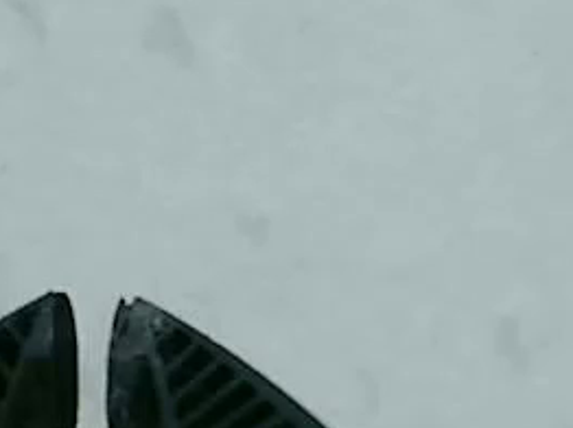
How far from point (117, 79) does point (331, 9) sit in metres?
0.04

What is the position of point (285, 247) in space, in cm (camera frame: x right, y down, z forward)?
(0.0, 0.5, 15.7)

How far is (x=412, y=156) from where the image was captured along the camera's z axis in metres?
0.17

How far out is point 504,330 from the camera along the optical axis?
16.8 centimetres

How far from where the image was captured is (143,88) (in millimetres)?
153

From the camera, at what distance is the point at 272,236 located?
0.16 metres

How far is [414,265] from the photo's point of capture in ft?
0.54

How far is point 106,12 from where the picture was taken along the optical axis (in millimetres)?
153

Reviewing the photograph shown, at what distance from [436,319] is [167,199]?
4.7 centimetres

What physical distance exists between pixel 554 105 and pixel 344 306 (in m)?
0.05

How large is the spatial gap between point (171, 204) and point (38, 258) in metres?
0.02

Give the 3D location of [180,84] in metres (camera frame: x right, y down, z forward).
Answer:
(-0.016, -0.020, 0.155)

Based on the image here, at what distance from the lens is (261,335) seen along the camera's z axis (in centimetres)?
15.3

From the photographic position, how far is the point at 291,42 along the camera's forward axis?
0.535ft

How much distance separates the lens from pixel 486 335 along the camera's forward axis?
167mm

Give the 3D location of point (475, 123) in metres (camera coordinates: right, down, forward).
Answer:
(0.031, -0.015, 0.172)

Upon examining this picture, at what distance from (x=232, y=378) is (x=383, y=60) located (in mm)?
75

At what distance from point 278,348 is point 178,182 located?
0.03m
